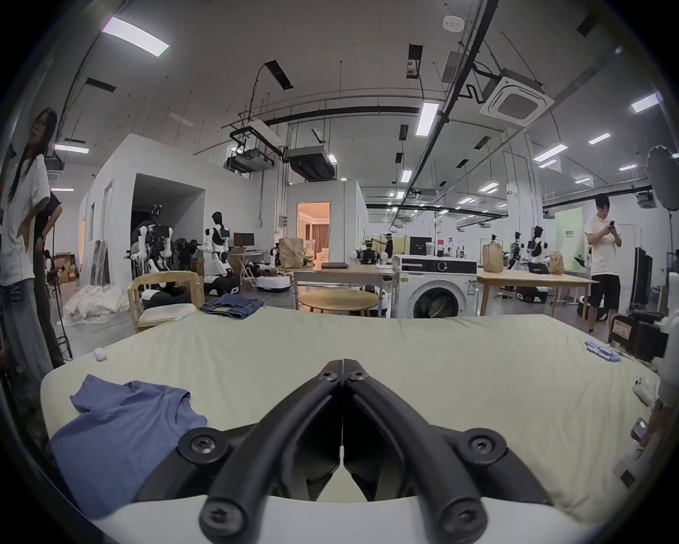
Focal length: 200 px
camera depth of the spot at pixel [324, 222]:
21.9 feet
the spot at pixel [327, 296] range from camera:
6.2 feet
the spot at pixel [234, 194] distance from the spot at pixel [324, 222]:
10.0 feet
the spot at pixel [461, 222] minus the spot at pixel [193, 257] depth:
10.5 feet
estimated depth of the spot at pixel [510, 212]:
15.5 feet
the spot at pixel [234, 194] camera distance:
16.1 feet
depth of the spot at pixel [177, 285]:
7.3 feet
